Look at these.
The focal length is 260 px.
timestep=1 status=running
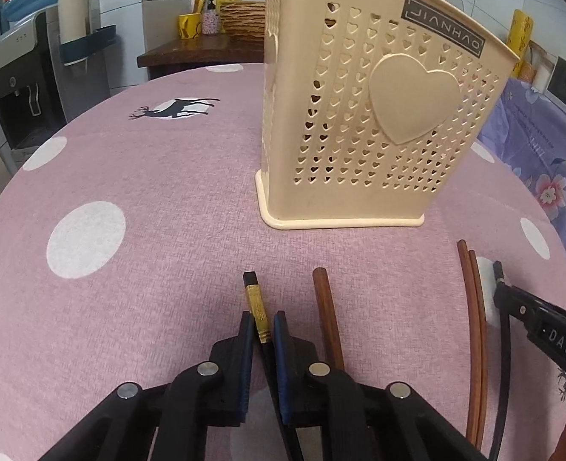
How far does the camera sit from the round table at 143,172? 193 millimeters
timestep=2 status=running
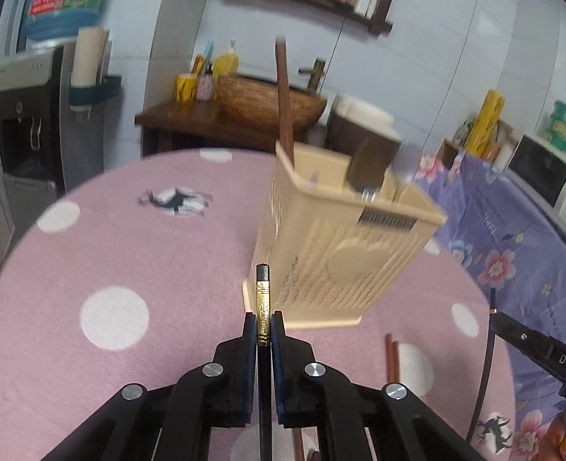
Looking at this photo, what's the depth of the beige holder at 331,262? 190 millimeters
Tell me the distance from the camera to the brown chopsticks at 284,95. 168 millimeters
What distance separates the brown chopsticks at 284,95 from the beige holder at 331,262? 126 millimeters
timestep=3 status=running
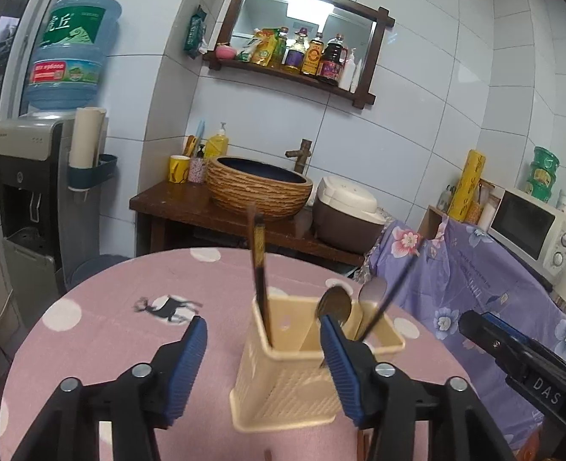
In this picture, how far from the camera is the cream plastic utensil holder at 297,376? 186 millimeters
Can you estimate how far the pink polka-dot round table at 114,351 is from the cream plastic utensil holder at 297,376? 247 millimeters
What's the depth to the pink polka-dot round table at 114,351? 260 millimeters
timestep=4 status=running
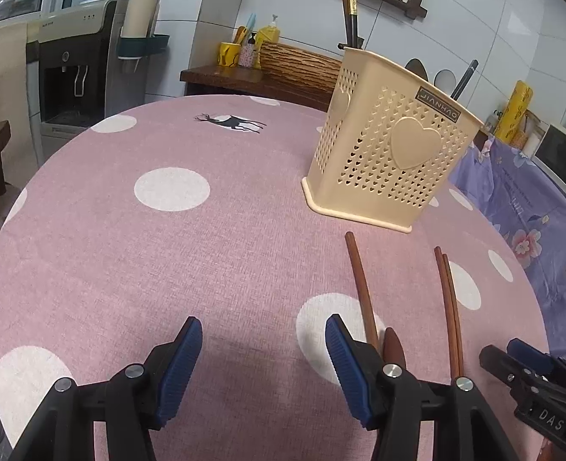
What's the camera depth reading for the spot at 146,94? 790 millimeters
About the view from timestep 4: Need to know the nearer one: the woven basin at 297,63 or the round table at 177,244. the round table
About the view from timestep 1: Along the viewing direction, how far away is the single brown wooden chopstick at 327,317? 130 millimeters
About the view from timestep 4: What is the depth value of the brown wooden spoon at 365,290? 185 millimeters
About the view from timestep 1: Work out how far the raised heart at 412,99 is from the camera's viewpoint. 104 millimeters
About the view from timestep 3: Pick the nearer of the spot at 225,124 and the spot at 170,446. the spot at 170,446
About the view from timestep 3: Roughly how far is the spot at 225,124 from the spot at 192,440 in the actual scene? 1148 millimeters
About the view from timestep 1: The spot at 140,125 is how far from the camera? 246 millimeters
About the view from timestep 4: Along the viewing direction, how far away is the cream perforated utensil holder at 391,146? 204 millimeters
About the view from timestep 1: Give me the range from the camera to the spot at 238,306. 131 millimeters
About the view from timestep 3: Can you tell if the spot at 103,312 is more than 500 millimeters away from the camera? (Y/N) N
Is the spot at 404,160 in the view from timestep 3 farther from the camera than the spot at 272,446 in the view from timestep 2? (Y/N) Y
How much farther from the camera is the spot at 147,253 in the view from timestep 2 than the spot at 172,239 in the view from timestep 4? 92 millimeters
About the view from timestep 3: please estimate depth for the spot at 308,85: 1037 millimeters
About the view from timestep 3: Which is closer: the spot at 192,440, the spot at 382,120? the spot at 192,440
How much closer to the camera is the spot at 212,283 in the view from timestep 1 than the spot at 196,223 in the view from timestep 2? 195 millimeters
